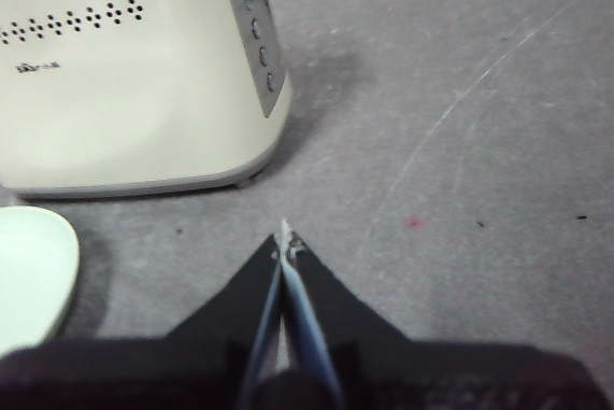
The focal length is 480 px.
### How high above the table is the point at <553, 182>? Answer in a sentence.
Its height is 0.0 centimeters.

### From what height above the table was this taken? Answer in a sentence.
The camera is at 21.6 centimeters.

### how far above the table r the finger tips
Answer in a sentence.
I'd estimate 12.2 centimeters.

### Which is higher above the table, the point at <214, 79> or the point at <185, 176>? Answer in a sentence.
It's the point at <214, 79>.

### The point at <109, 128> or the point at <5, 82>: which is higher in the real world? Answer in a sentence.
It's the point at <5, 82>.

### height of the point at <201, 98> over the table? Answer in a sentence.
It's 8.2 centimeters up.

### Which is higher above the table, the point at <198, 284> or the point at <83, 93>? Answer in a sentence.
It's the point at <83, 93>.

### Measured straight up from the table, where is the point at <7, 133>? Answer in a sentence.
It's 7.7 centimeters up.

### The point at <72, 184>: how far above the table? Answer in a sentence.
Its height is 2.5 centimeters.

